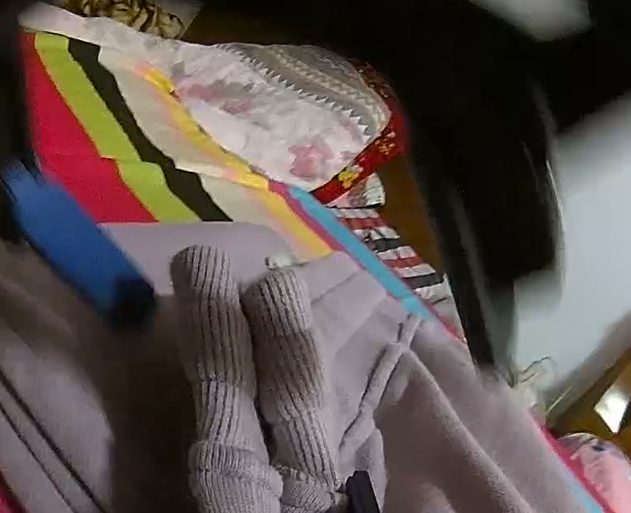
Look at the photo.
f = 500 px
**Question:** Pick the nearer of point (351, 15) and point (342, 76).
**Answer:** Point (351, 15)

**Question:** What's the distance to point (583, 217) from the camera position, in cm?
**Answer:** 144.0 cm

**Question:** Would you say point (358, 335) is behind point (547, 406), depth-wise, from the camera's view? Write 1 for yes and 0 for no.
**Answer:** 0

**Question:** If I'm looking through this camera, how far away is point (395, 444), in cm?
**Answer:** 17.0 cm

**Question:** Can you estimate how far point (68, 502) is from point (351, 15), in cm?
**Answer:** 13.1 cm

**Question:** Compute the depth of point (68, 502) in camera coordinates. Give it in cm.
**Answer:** 11.3 cm

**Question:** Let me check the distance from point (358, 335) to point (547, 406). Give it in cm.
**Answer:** 150.9 cm

